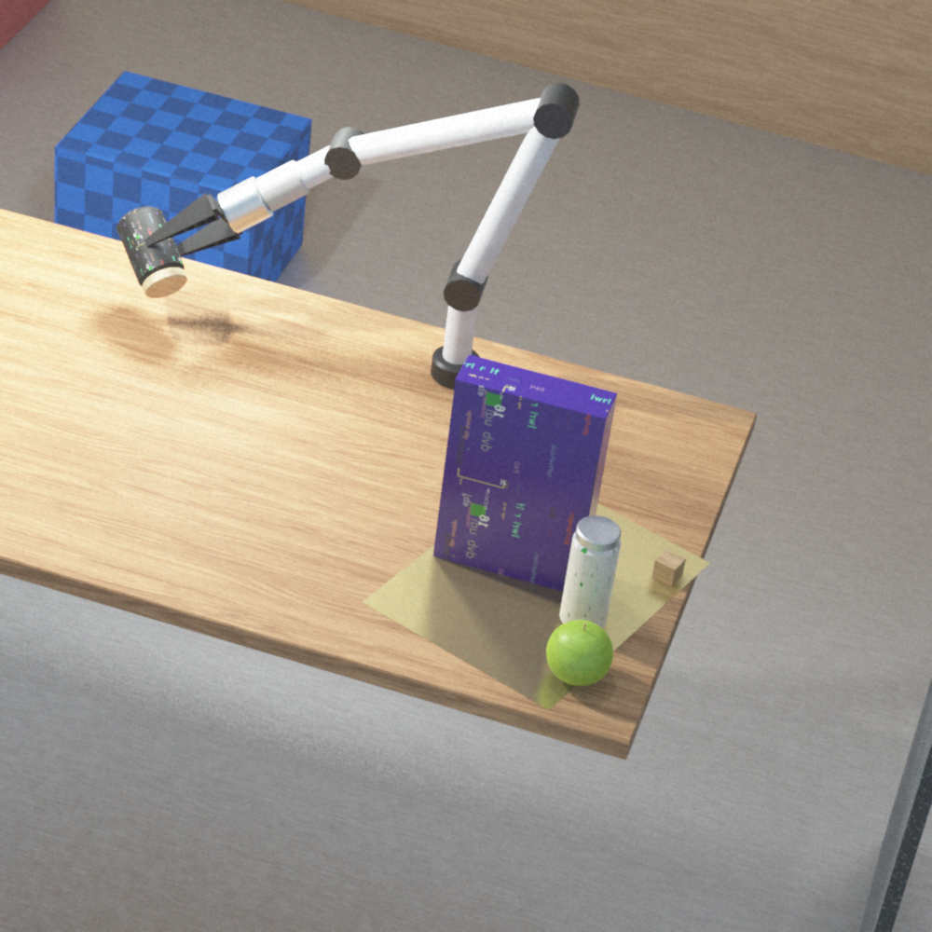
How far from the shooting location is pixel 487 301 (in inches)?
198.44

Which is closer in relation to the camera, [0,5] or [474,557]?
[474,557]

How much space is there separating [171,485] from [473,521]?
16.35 inches

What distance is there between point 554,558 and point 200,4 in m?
3.047

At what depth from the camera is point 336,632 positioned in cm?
310.6

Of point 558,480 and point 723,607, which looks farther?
point 723,607

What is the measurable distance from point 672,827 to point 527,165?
1182 millimetres

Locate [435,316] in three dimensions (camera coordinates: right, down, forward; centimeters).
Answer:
(-6.0, -29.7, 498.0)

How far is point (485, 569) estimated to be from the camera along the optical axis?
127.04 inches

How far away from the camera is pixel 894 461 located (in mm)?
4761

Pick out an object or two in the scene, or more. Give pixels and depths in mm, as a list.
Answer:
- jar [591,570]: 3081 mm

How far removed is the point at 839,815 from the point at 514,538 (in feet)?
3.556

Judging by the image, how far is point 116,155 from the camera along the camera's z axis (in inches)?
187.45

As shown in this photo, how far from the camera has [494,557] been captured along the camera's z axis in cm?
321.1

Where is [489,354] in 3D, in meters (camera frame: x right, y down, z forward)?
(0.034, -0.160, 3.605)

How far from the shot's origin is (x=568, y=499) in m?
3.121

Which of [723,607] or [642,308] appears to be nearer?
[723,607]

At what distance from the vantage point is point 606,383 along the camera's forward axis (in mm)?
3580
